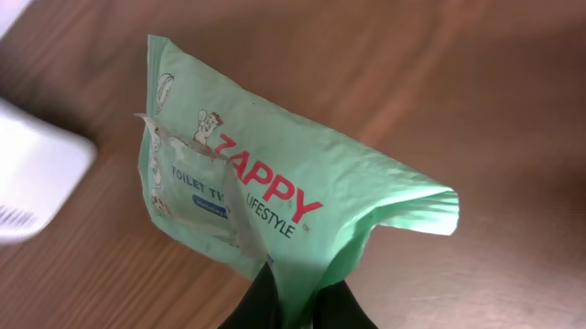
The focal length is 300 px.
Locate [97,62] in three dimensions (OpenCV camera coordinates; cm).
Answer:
(-17.7, -9.2, 26.4)

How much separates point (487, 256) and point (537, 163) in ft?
0.23

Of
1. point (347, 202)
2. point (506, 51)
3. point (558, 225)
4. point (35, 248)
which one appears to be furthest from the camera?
point (35, 248)

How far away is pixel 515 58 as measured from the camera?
21.1cm

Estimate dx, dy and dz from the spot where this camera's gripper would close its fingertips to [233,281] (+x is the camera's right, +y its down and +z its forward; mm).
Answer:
(-44, 50, 117)

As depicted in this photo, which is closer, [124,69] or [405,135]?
[405,135]

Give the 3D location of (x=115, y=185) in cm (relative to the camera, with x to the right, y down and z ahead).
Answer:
(-14.6, 1.7, 24.0)

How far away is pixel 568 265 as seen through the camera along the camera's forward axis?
184 millimetres

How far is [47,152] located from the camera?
204 millimetres

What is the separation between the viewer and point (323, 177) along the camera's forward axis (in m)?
0.08

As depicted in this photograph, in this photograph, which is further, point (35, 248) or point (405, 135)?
point (35, 248)

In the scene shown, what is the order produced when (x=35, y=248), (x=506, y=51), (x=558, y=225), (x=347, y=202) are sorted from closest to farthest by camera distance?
(x=347, y=202) → (x=558, y=225) → (x=506, y=51) → (x=35, y=248)

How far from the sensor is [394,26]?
22.9cm

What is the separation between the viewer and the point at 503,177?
0.20 metres

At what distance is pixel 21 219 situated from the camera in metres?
0.21

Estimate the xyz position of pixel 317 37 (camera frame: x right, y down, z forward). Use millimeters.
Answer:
(17, -103, 237)

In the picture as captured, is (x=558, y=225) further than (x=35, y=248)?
No

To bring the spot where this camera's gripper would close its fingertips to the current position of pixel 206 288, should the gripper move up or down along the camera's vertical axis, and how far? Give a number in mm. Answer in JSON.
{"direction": "down", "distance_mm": 56}

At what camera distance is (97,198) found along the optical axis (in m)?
0.24

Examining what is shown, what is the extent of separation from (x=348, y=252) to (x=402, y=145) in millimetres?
153

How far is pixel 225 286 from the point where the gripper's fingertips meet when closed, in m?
0.14

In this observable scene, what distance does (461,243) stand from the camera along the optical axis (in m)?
0.20

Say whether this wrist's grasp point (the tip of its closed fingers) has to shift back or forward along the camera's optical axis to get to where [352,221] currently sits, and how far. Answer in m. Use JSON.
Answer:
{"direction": "back", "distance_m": 0.017}

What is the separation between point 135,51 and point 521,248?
1.091ft

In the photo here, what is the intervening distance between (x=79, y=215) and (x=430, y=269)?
27.1 centimetres

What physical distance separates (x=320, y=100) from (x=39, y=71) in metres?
0.26

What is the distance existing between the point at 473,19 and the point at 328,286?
240 mm
